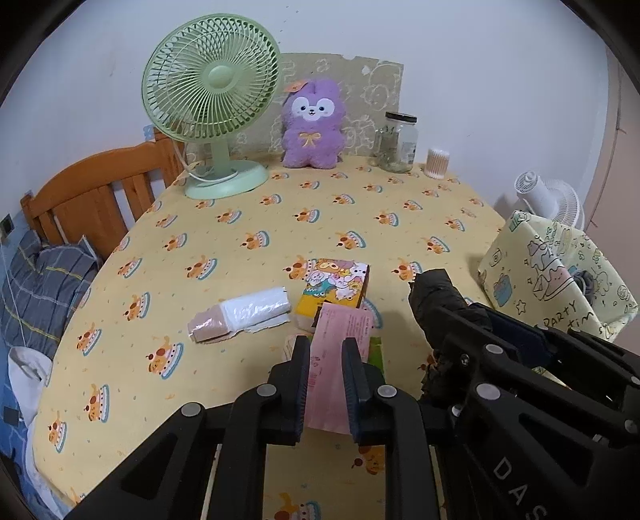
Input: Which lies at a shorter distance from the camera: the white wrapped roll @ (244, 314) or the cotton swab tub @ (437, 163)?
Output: Going with the white wrapped roll.
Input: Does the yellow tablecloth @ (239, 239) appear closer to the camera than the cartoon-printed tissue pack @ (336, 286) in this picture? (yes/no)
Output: no
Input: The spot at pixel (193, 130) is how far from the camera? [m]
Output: About 0.271 m from the camera.
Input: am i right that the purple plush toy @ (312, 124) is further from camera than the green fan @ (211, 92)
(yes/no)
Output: yes
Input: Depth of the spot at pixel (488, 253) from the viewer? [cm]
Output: The camera is 22.9 cm from the spot at pixel (488, 253).
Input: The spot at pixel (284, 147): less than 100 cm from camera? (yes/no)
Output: yes
